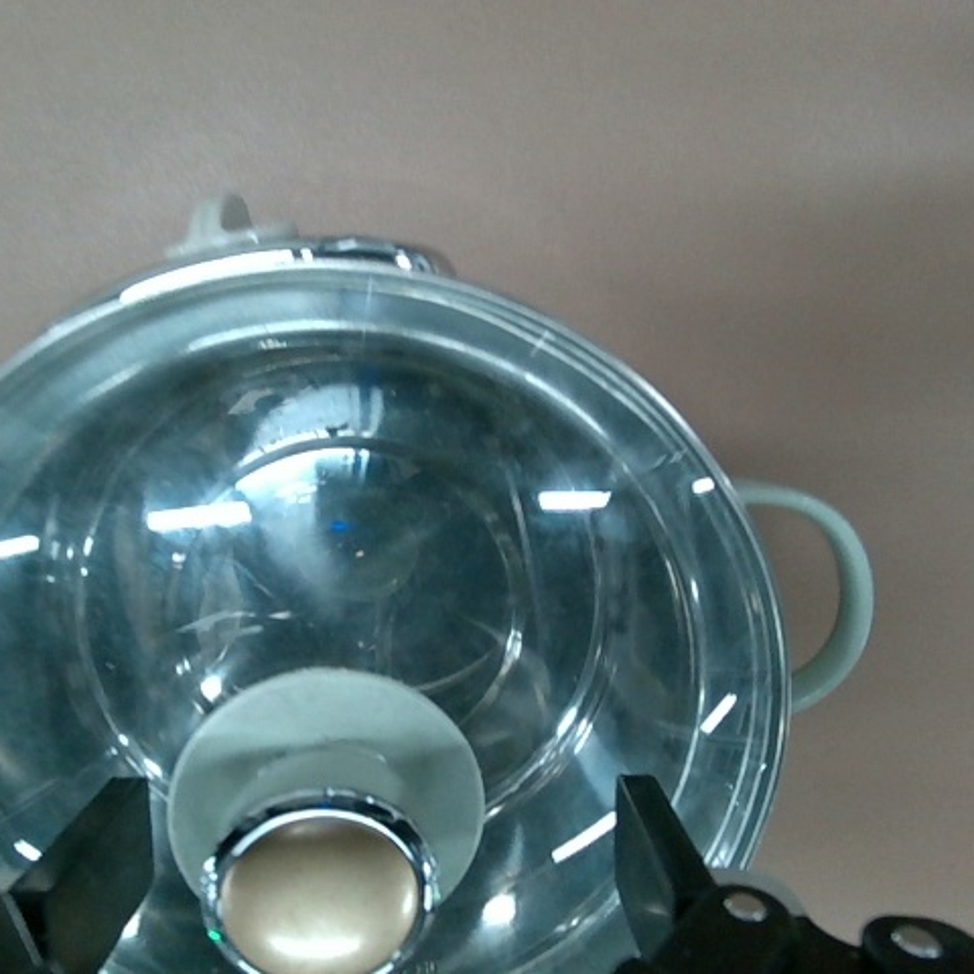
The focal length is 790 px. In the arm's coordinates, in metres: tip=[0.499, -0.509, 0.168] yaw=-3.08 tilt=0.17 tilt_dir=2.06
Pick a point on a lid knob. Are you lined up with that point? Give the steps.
Lid knob: pixel (317, 893)
Spot straight below the gripper: (385, 793)
Gap right in the image ≈ -0.012 m
Gap up in the image ≈ -0.003 m
Image right, in the arm's axes = (cos(yaw), sin(yaw)) = (cos(-3.08), sin(-3.08)) = (-0.998, -0.062)
Image up, in the arm's axes = (-sin(yaw), cos(yaw)) = (0.062, -0.998)
Move = gap right × image right + gap up × image up = -0.012 × (-0.998, -0.062) + (-0.003) × (0.062, -0.998) = (0.012, 0.004) m
Goal = tip + move = (0.499, -0.509) + (0.012, 0.004) = (0.511, -0.505) m
Distance to move = √(0.012² + 0.004²) = 0.013 m
Lined up (within 0.02 m)? 0.013 < 0.02, so yes
